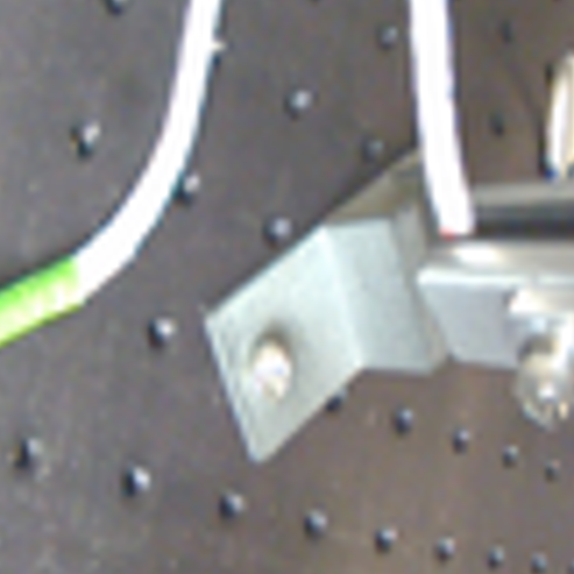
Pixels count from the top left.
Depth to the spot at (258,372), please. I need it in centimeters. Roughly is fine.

16 centimeters.

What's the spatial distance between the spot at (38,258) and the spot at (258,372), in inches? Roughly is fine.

2 inches.

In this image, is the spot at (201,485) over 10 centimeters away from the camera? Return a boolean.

True

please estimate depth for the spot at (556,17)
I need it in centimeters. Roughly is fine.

25 centimeters.

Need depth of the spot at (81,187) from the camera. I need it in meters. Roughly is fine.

0.15 meters.

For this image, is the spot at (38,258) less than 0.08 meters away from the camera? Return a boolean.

False

